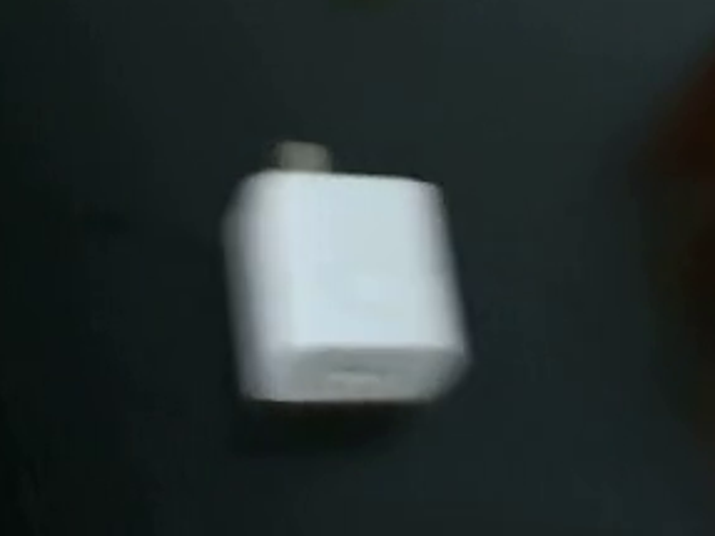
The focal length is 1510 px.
Give the depth of the spot at 143,280 relative to the camera. Answer in millimeters. Just the number.
Answer:
397
I need to know if the spot at 165,462 is closer than 600 mm to the camera. True or false?
Answer:
true
Are the camera and the spot at 195,13 separated by more than 900 mm? True or false?
Answer:
false
distance from camera to the spot at 444,21, in millimeters? Just the number.
Answer:
485
Give the depth of the spot at 330,63 relative to the camera. Answer in millimeters. Just the number.
Answer:
459
